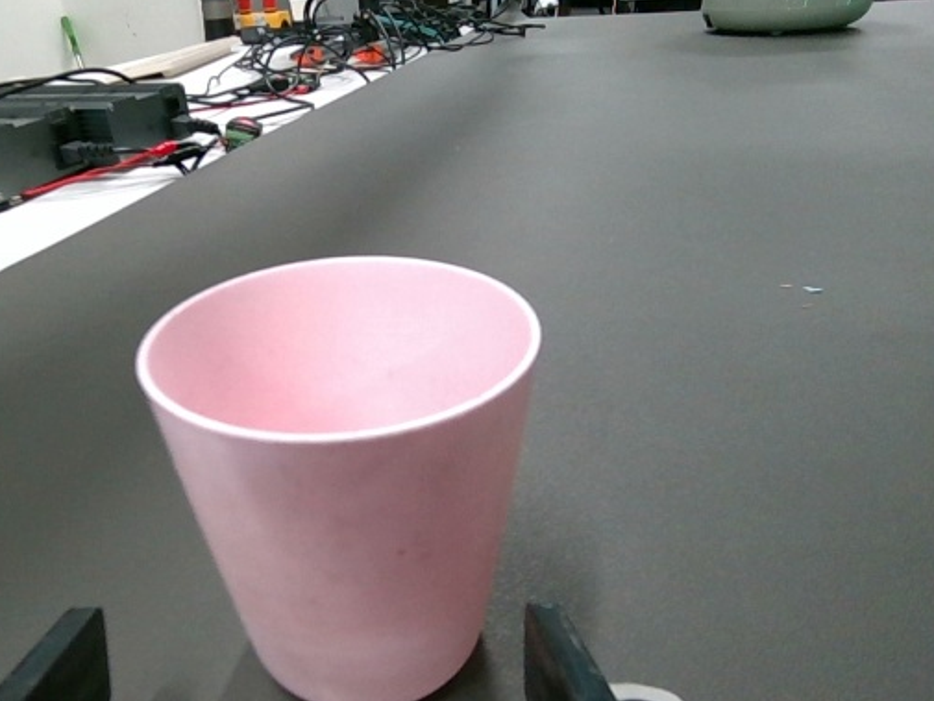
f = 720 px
How wide is the cup from the gripper's point of view in centimeters?
roughly 6.6 cm
Range to the cup in centimeters?
roughly 11.1 cm
How long is it, the cup in centimeters?
roughly 9.8 cm
